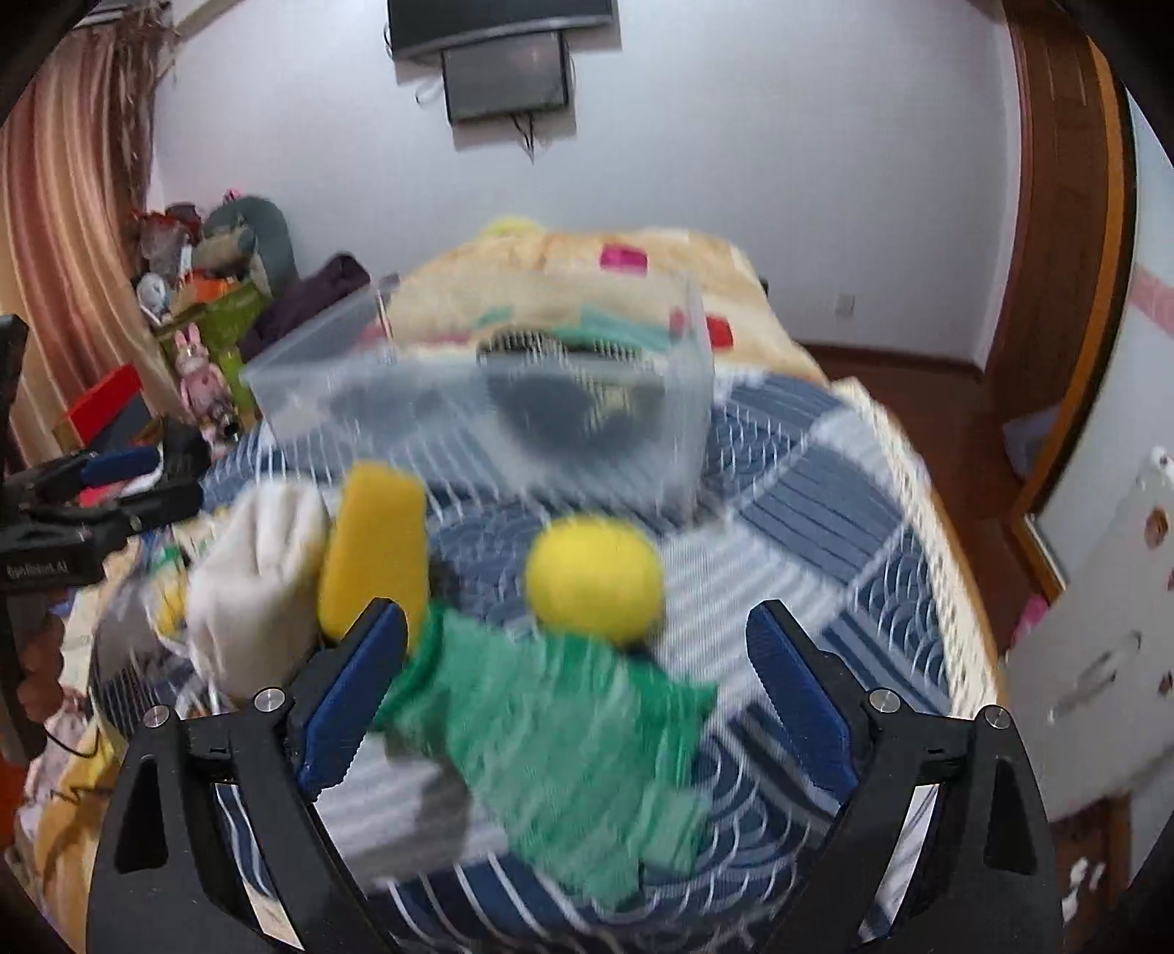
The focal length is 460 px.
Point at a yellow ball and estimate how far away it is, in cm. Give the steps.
Position in the image: (594, 577)
Endpoints: (527, 559), (663, 596)
Span in the image = √((663 − 527)² + (596 − 559)²) = 141 px
Real span ≈ 4.6 cm
Depth = focal length × real span ÷ span in the image = 460 × 4.6 ÷ 141 = 15.0 cm
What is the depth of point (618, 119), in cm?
109.8
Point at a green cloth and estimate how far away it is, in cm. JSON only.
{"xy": [565, 742], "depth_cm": 10.3}
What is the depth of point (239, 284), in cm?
122.2
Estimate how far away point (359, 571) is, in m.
0.14
